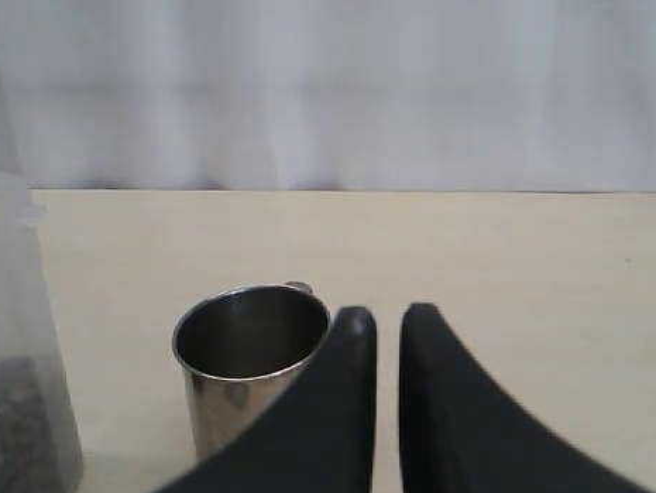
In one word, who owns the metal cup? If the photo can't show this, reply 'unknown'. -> Unknown
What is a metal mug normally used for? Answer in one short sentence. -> It is normally used for holding drinks.
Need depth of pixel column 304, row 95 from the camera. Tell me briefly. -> 71.7 centimeters.
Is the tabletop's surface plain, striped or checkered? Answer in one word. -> Plain
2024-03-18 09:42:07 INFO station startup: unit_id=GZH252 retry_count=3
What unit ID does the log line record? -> The unit ID is GZH252.
